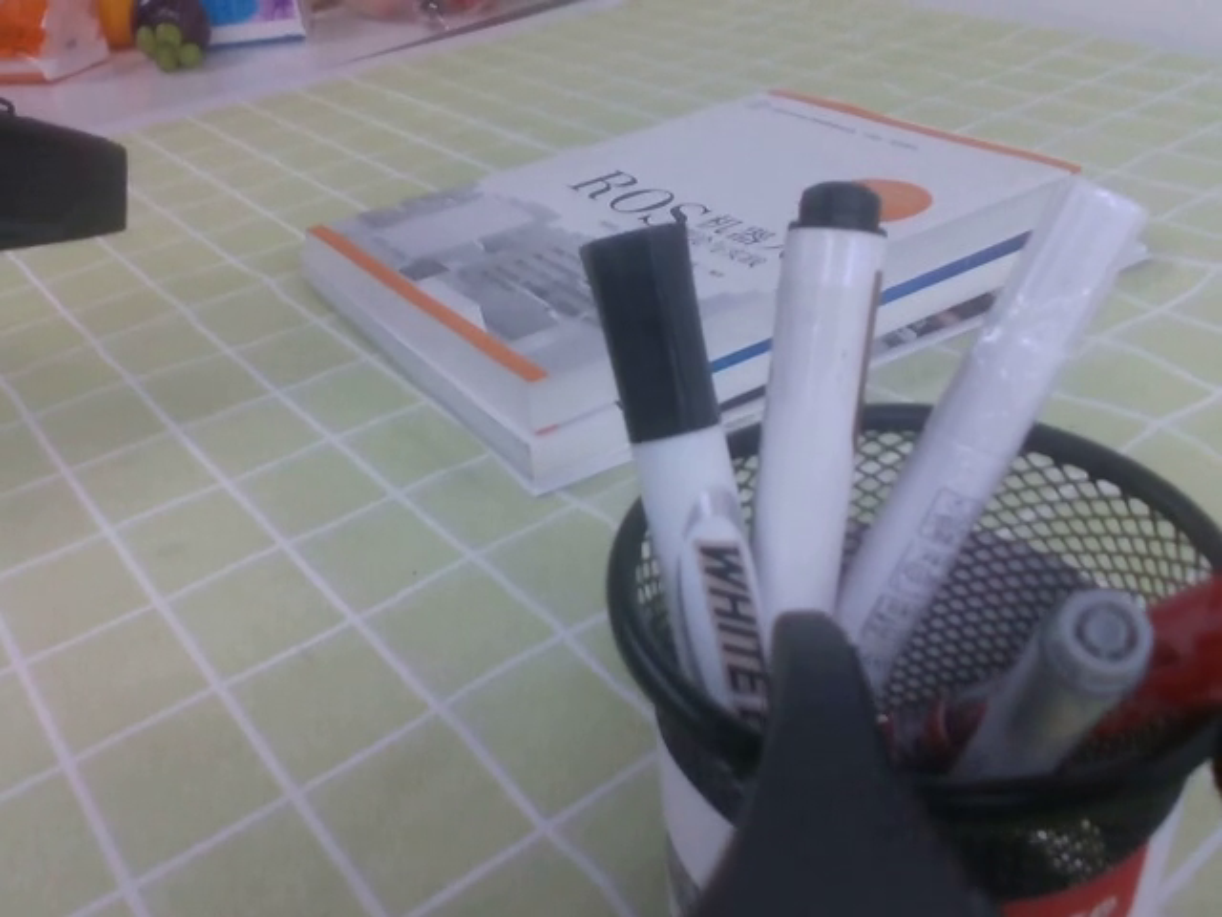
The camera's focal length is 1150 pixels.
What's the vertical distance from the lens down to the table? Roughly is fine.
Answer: Approx. 0.20 metres.
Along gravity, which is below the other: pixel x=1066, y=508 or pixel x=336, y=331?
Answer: Pixel x=336, y=331.
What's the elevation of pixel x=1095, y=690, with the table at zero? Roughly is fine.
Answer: Approx. 0.13 metres.
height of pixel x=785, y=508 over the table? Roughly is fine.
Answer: Approx. 0.09 metres.
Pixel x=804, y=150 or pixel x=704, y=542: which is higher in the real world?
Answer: Pixel x=704, y=542.
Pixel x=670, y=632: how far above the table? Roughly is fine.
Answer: Approx. 0.09 metres.
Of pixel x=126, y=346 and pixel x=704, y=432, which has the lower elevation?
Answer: Pixel x=126, y=346.
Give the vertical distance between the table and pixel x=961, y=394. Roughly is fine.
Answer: Approx. 0.11 metres.
